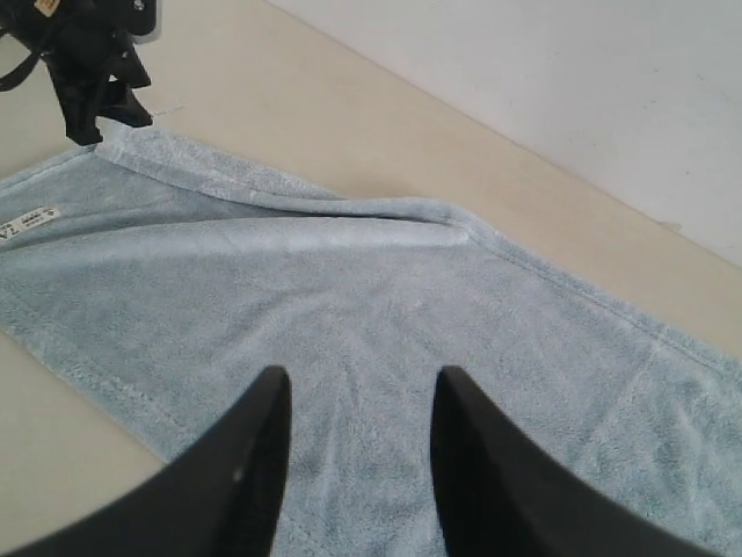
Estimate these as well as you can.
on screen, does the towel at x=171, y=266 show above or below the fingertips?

The towel at x=171, y=266 appears above the fingertips in the photo.

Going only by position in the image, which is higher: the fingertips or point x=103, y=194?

Point x=103, y=194 is higher in the image.

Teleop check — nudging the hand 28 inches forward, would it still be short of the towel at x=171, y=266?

No

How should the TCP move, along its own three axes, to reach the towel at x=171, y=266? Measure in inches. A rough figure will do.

The TCP reaches the towel at x=171, y=266 after a tool-frame translation of 7 inches to the left, 4 inches down and 14 inches forward.

